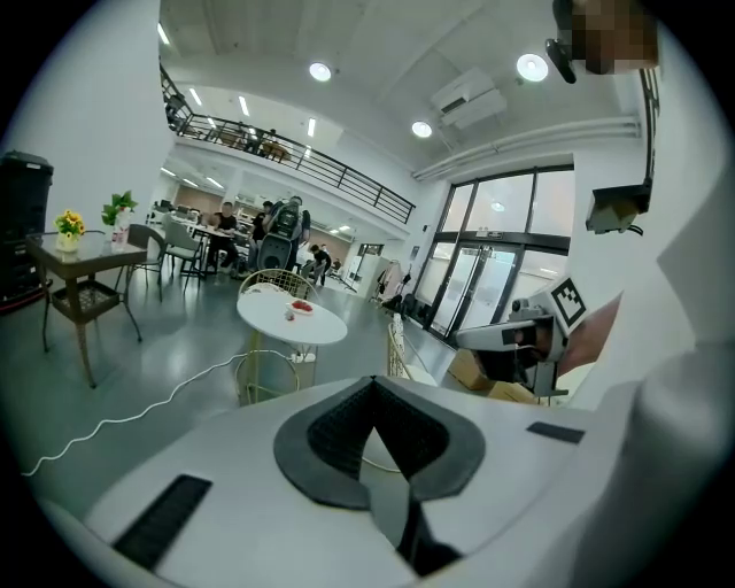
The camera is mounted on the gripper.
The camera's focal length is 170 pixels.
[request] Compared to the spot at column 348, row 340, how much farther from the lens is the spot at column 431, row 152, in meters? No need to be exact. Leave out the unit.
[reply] 2.1
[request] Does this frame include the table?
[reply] yes
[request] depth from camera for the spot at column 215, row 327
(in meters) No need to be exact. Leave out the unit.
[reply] 1.3
